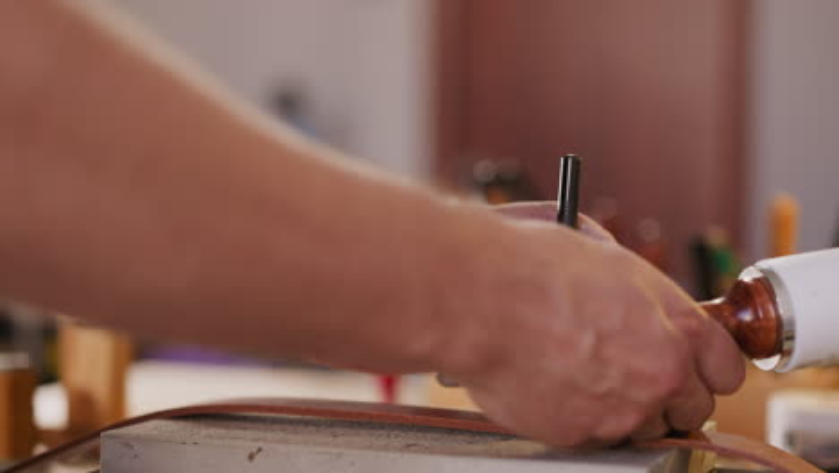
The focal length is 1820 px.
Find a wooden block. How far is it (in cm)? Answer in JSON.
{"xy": [94, 377], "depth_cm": 162.2}
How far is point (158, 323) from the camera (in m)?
0.971
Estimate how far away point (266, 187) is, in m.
0.970
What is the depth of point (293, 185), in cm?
97.7
